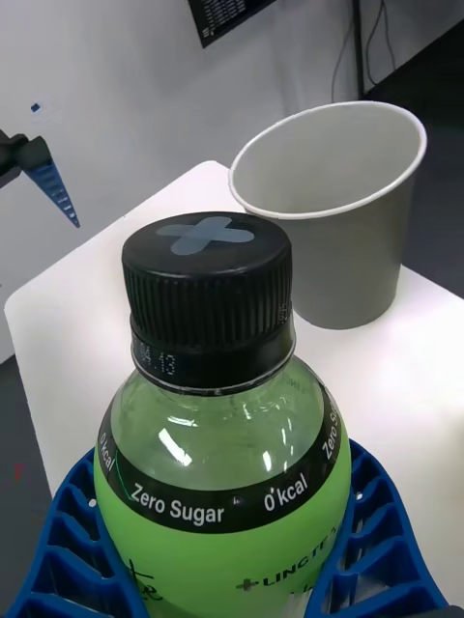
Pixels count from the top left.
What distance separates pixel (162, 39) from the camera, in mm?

1504 mm.

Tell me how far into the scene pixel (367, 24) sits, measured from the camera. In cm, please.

202.0 cm.

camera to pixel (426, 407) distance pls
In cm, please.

43.6 cm.

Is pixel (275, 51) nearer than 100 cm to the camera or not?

No.

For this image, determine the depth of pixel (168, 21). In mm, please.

1484 mm.

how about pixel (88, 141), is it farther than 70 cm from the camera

Yes.

